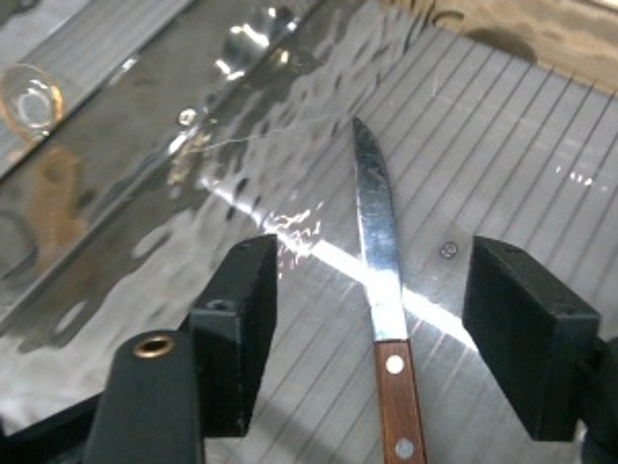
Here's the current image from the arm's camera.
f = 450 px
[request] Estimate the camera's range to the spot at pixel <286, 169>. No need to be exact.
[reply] roughly 0.19m
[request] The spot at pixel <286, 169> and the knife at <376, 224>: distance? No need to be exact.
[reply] roughly 0.05m
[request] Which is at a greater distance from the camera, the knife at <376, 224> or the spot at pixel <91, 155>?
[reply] the knife at <376, 224>
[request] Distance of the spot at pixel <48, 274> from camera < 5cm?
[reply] no
